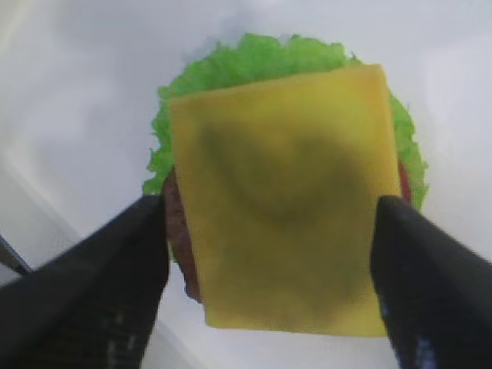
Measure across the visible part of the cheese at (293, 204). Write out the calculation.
True span ≈ 9.1 cm
Edges: (274, 79), (314, 333)
Span in pixels = √((314 − 274)² + (333 − 79)²) = 257 px
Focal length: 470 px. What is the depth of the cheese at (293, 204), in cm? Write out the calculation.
Depth = focal length × true span / span in pixels = 470 × 9.1 / 257 = 16.6 cm
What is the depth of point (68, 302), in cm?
6.9
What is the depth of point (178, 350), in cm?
23.9
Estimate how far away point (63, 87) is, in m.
0.250
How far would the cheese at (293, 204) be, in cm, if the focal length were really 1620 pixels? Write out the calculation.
Depth = focal length × true span / span in pixels = 1620 × 9.1 / 257 = 57.4 cm
